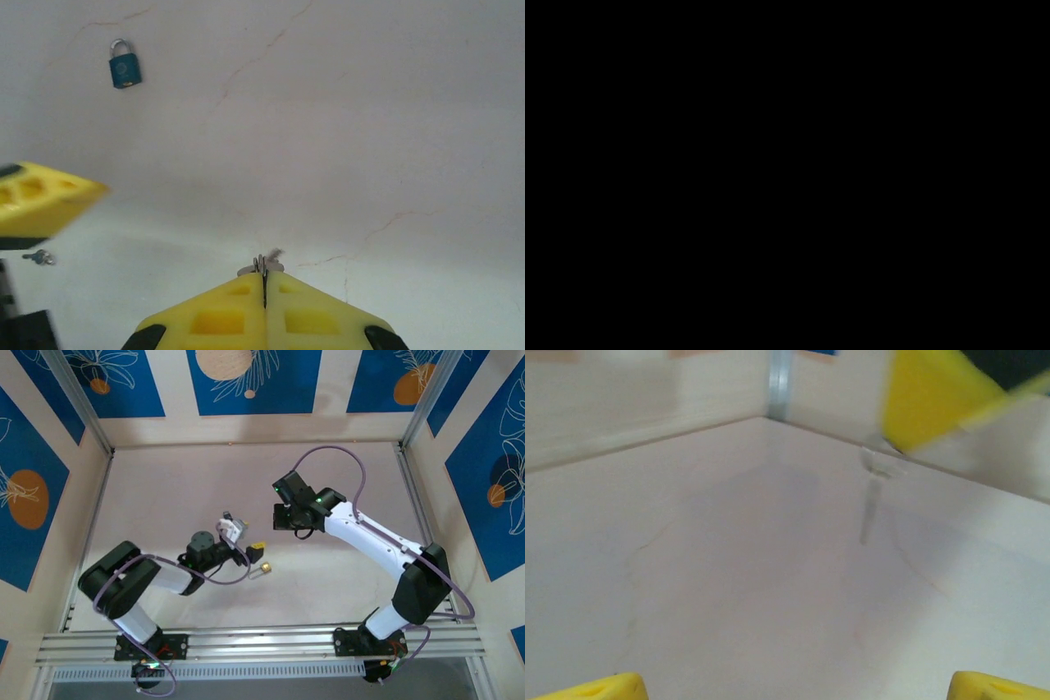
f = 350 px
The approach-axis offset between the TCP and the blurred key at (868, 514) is 33.8 cm.
